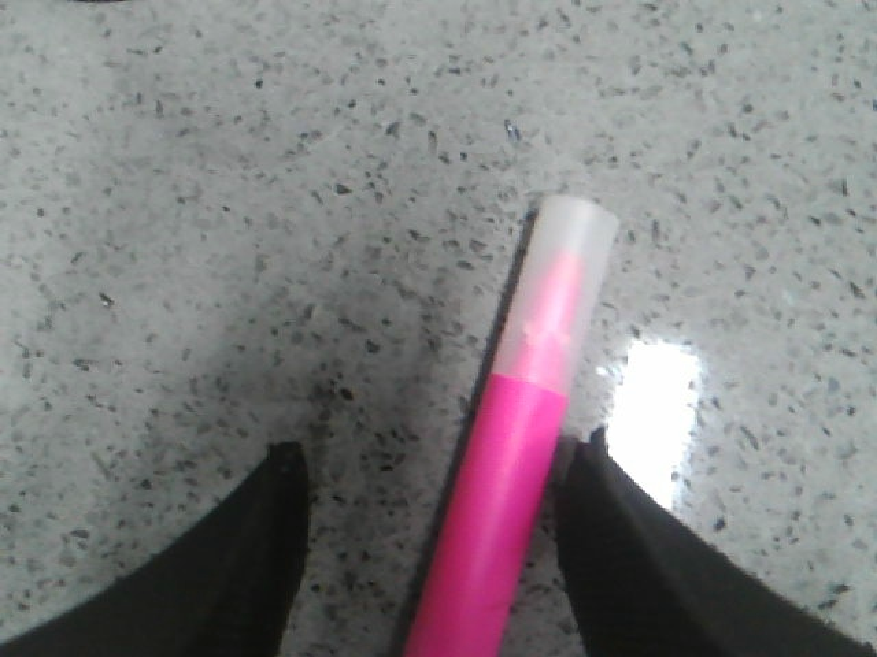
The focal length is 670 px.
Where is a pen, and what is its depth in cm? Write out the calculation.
Location: (467, 596)
Endpoints: (474, 422), (554, 446)
Apparent span = sqrt((554 - 474)**2 + (446 - 422)**2) = 84 px
True span ~ 1.5 cm
Distance from the camera = focal length * true span / apparent span = 670 * 1.5 / 84 = 12.0 cm
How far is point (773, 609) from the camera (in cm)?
7.0
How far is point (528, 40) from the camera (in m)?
0.145
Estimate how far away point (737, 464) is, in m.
0.129
